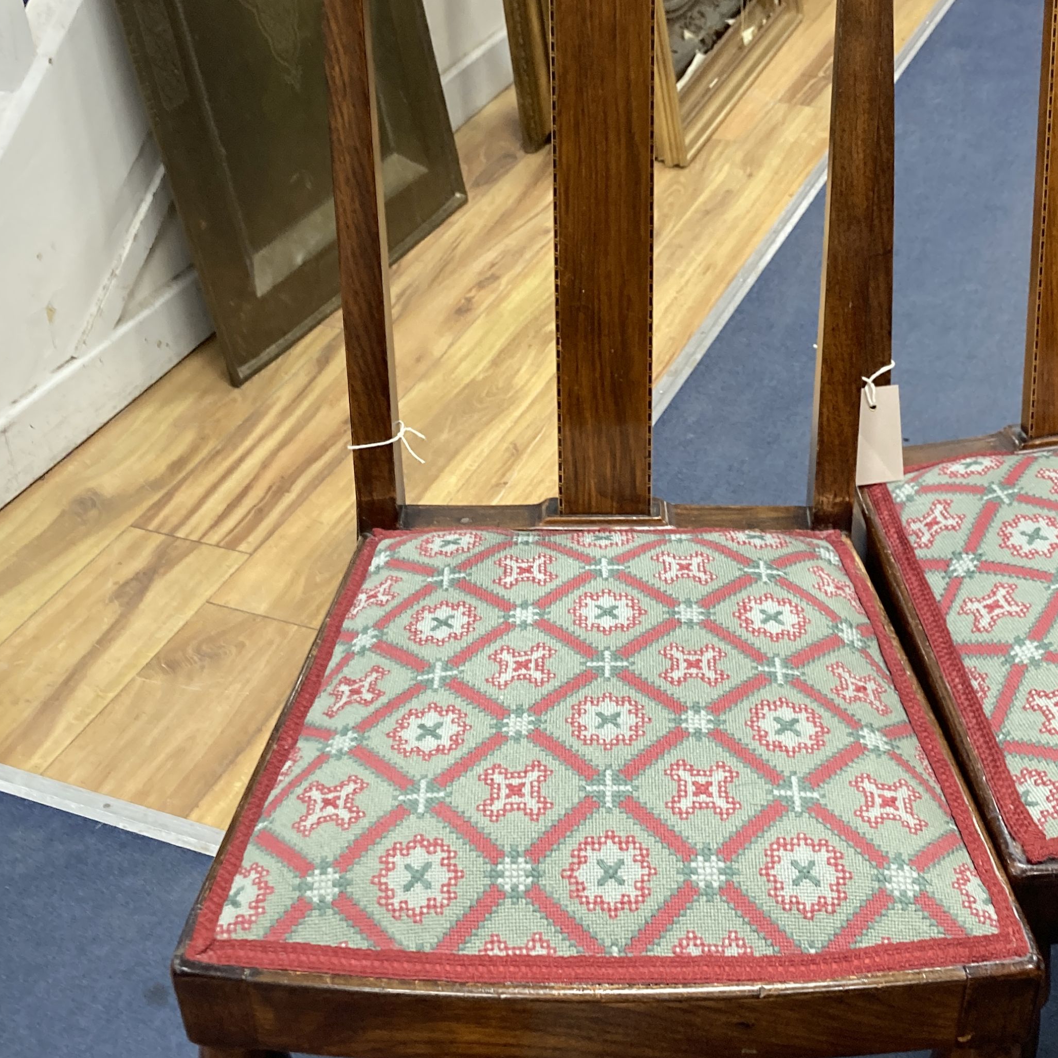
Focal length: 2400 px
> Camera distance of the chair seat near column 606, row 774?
approximately 1.38 m
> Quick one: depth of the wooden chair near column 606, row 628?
approximately 1.47 m
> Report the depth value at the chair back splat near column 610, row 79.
approximately 1.51 m
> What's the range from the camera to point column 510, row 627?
approximately 1.48 m
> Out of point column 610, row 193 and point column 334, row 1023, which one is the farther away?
point column 610, row 193
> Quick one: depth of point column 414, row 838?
approximately 1.35 m
